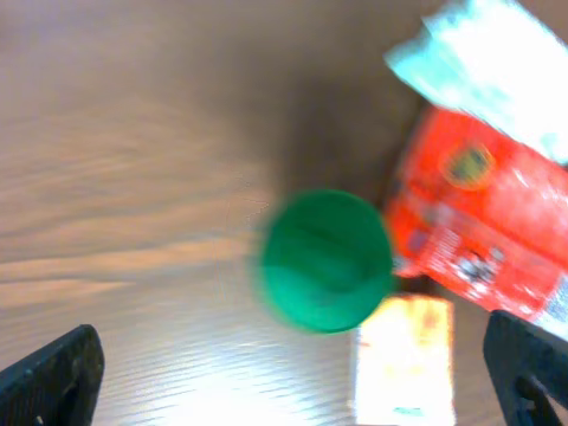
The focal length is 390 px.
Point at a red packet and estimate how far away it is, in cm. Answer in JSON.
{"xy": [541, 249], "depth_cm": 21.7}
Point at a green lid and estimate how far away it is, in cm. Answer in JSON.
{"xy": [328, 282], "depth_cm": 17.3}
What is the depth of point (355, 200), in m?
0.18
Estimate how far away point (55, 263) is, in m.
0.27
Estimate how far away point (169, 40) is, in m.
0.28
